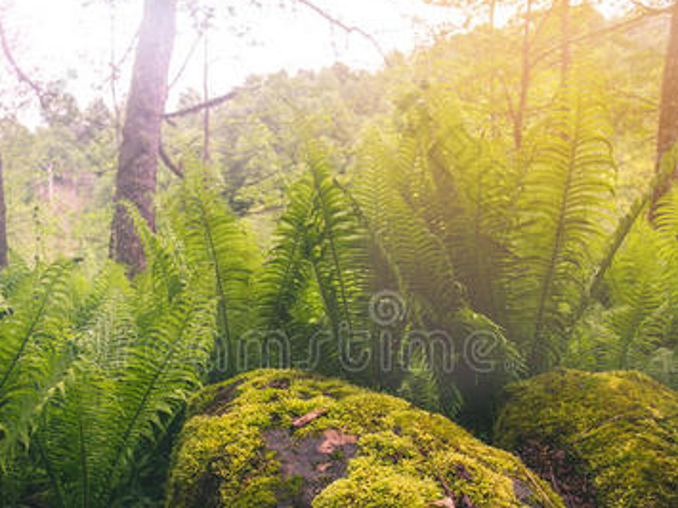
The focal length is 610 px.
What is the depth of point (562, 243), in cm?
181.9
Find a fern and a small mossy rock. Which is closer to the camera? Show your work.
Fern: at (560, 230), depth: about 181.1 cm
Small mossy rock: at (652, 486), depth: about 139.2 cm
Comparison: 139.2 < 181.1
Answer: small mossy rock
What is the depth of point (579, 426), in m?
1.583
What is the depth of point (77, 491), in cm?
150.8
